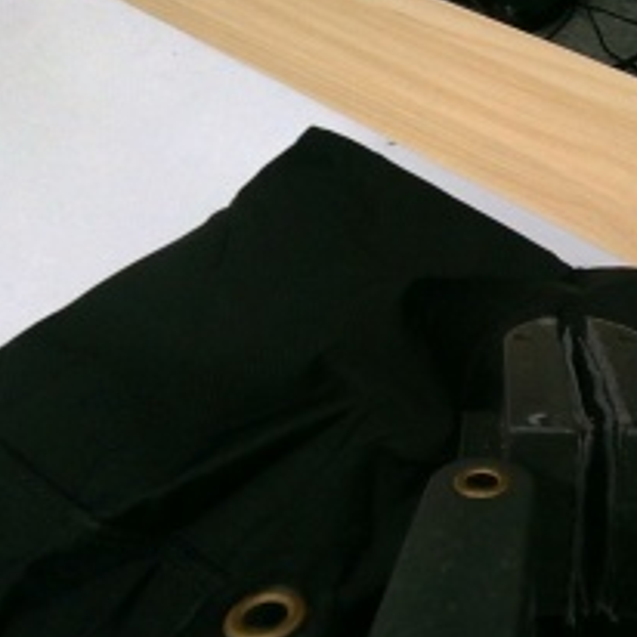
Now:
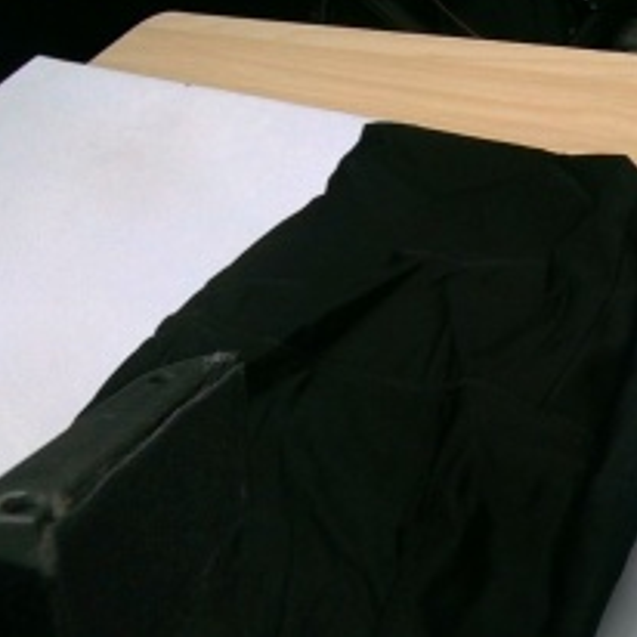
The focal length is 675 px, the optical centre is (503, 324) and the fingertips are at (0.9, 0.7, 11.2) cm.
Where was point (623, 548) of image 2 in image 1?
out of view
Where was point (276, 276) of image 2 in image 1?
[125, 370]
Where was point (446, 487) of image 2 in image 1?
out of view
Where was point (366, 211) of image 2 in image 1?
[287, 266]
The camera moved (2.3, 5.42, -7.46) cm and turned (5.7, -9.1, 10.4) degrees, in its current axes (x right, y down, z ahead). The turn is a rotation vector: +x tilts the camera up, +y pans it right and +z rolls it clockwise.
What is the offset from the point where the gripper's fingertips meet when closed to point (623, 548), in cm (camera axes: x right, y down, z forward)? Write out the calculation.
In image 1: out of view, so can't triangulate
Depth by eye ≈ 15.8 cm
Right of the camera = (x - centre x) * depth / focal length = (623 - 503) * 15.8 / 675 = 2.8 cm
Down from the camera = (y - centre y) * depth / focal length = (548 - 324) * 15.8 / 675 = 5.2 cm
Offset = (right, down, depth) - fingertips = (2.8, 5.2, 15.8) - (0.9, 0.7, 11.2) = (1.9, 4.5, 4.6) cm
Between the fingers? no
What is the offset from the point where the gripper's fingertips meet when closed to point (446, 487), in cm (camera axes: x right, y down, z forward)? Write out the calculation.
In image 1: out of view, so can't triangulate
Depth by eye ≈ 16.3 cm
Right of the camera = (x - centre x) * depth / focal length = (446 - 503) * 16.3 / 675 = -1.4 cm
Down from the camera = (y - centre y) * depth / focal length = (487 - 324) * 16.3 / 675 = 3.9 cm
Offset = (right, down, depth) - fingertips = (-1.4, 3.9, 16.3) - (0.9, 0.7, 11.2) = (-2.3, 3.2, 5.1) cm
Between the fingers? no
